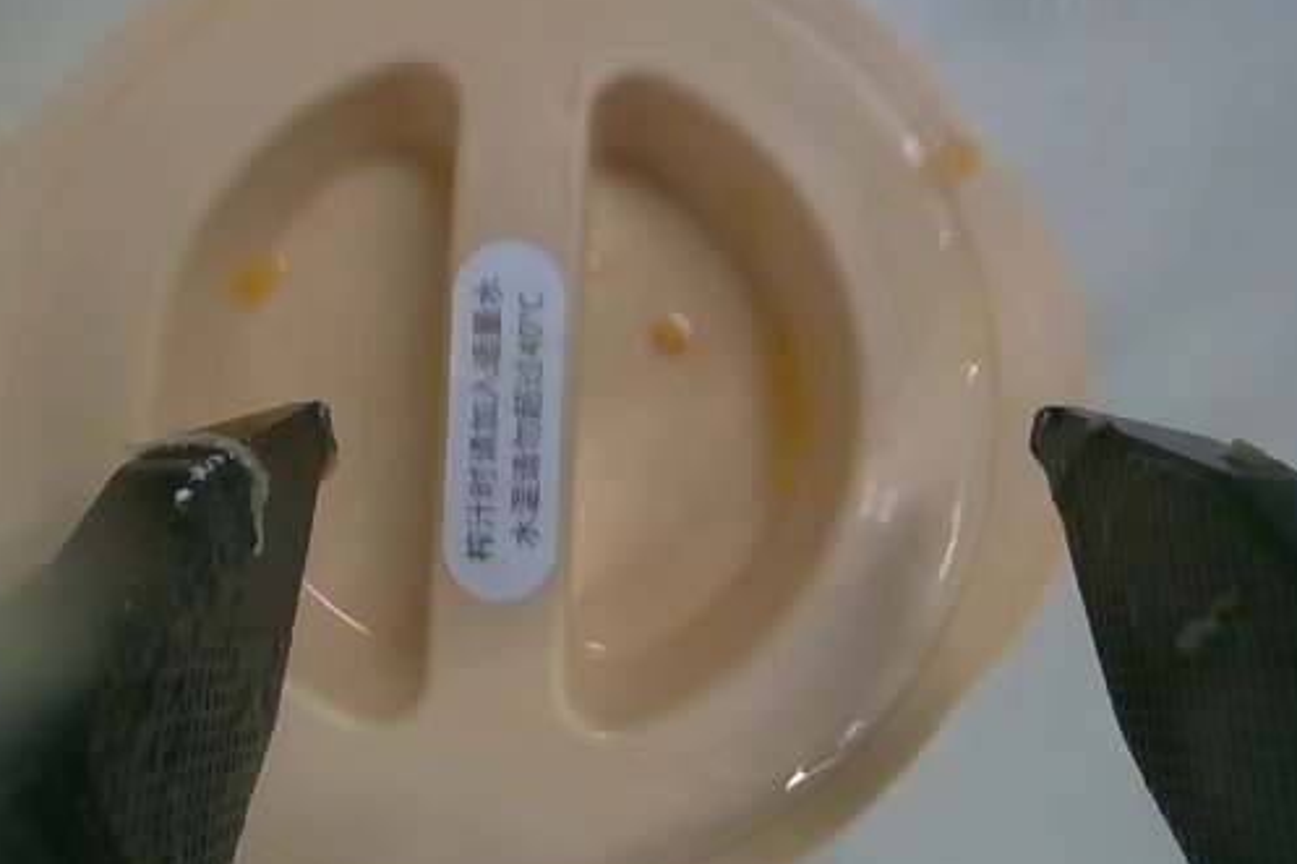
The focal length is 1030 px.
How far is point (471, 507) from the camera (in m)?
0.109
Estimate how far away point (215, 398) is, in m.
0.118
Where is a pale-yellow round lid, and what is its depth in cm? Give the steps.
Pixel: (504, 405)
Opposite edges: (146, 16), (868, 784)
Apparent span = sqrt((868 - 146)^2 + (784 - 16)^2) = 1054 px
Real span: about 12.0 cm
Distance = focal length * real span / apparent span = 1030 * 12.0 / 1054 = 11.7 cm
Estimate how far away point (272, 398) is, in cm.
12.0
